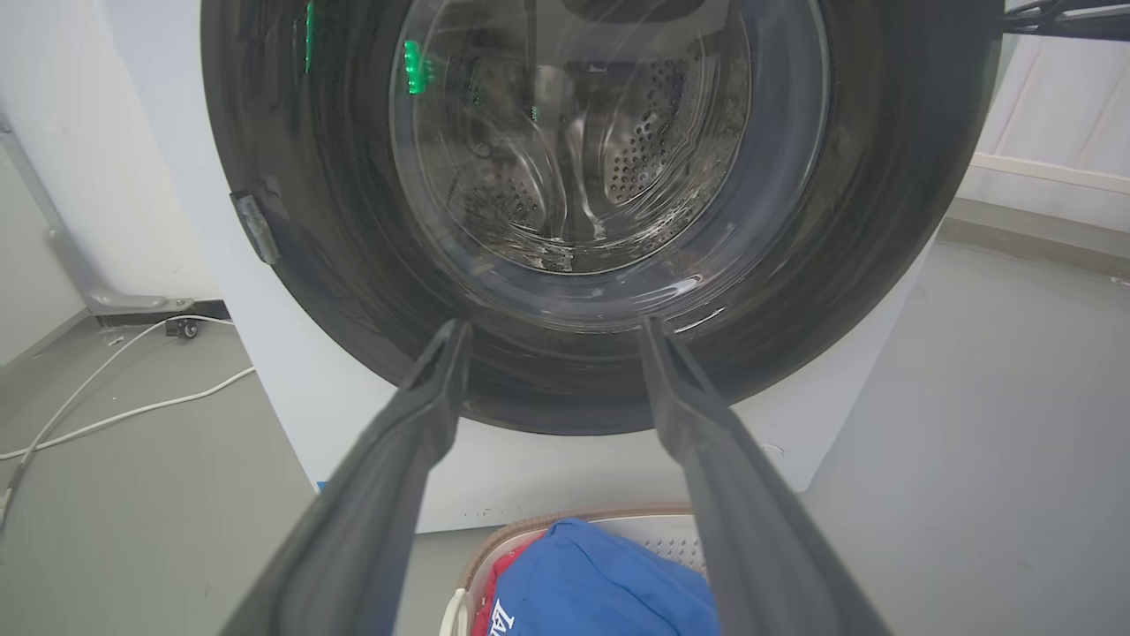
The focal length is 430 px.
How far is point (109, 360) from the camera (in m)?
0.871
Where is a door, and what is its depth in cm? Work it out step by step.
Location: (353, 291)
Endpoints: (240, 217), (942, 217)
Size in the image = 942 - 240 = 702 px
Physical size: about 48.3 cm
Distance = focal length * physical size / size in the image = 430 * 48.3 / 702 = 29.6 cm
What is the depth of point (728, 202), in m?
0.383
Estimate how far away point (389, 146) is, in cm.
29.6
